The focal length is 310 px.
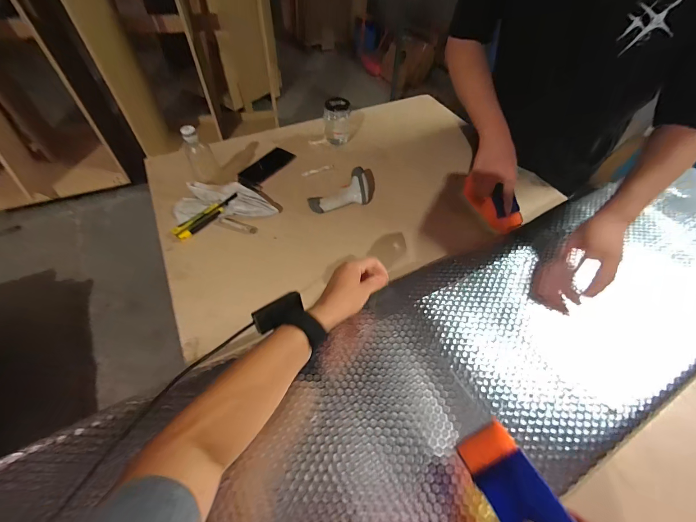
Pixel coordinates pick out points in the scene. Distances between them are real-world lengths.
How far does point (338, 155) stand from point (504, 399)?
0.74 m

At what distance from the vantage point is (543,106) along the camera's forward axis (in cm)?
79.3

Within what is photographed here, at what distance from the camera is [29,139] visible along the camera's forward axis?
178.9 cm

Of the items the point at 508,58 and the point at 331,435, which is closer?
the point at 331,435

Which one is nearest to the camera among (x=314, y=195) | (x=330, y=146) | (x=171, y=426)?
(x=171, y=426)

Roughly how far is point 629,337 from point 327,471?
1.796ft

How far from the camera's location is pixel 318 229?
789 millimetres

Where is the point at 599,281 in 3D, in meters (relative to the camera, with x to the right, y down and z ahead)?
(0.428, 0.036, 0.522)

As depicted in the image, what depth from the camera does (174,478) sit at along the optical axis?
246 mm

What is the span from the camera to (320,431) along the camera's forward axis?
1.376ft

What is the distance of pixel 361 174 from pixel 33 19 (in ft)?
5.73

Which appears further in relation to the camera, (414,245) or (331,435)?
(414,245)

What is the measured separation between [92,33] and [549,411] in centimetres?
205.2

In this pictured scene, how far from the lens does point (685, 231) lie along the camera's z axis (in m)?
0.66

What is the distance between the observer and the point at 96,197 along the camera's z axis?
1.92m

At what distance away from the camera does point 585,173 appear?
2.652 ft

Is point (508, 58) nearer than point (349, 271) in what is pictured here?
No

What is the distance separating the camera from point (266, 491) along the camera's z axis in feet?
1.24

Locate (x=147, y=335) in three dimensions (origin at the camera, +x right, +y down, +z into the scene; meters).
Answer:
(-0.891, 0.332, 1.366)

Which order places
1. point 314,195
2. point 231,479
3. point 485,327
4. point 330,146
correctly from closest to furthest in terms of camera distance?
1. point 231,479
2. point 485,327
3. point 314,195
4. point 330,146

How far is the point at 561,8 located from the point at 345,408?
3.033 ft

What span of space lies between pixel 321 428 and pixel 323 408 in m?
0.03

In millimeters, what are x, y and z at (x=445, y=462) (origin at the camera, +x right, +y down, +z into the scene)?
(128, 263, 401)
